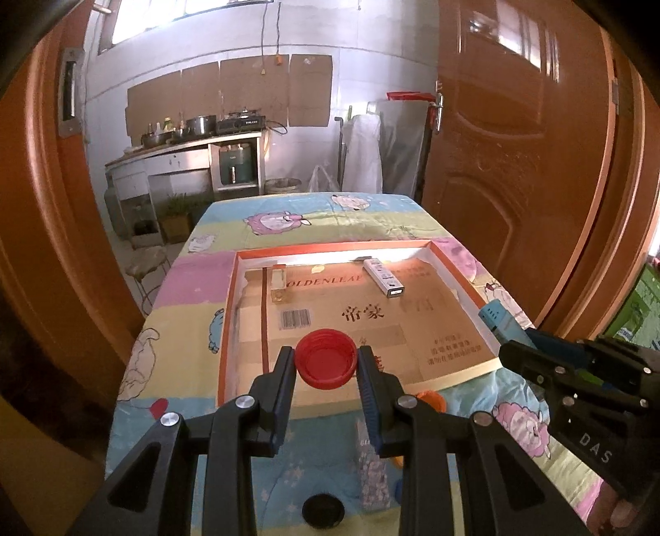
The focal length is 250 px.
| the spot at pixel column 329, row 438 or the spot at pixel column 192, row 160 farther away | spot at pixel column 192, row 160 |
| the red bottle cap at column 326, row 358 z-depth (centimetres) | 11.9 |
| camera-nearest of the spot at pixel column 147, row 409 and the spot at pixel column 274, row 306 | spot at pixel column 147, row 409 |
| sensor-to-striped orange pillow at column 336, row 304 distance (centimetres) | no striped orange pillow in this image |
